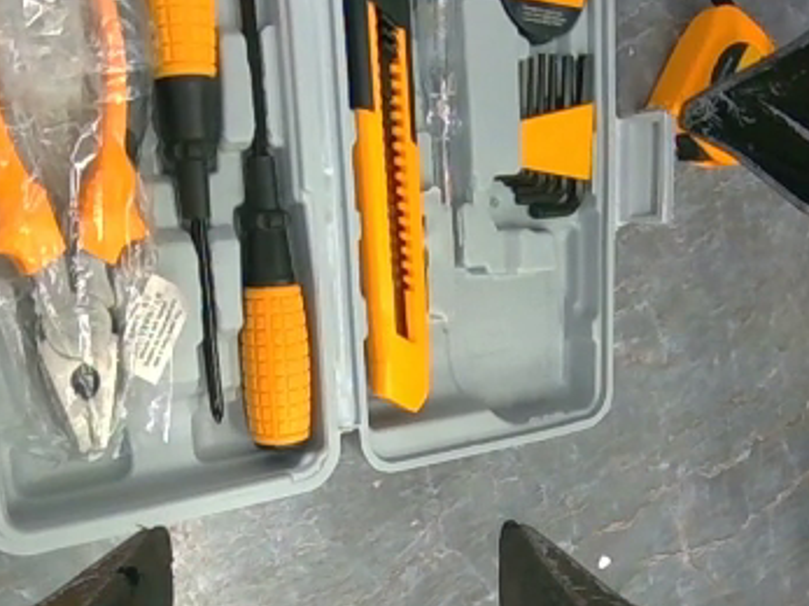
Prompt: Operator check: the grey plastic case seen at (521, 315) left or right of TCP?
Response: Right

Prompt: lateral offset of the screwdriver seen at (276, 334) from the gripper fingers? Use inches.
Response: Left by 0.8 in

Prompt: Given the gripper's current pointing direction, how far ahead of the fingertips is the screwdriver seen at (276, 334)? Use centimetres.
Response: 13.4 cm

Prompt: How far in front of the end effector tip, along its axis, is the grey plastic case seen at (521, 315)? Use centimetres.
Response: 19.4 cm

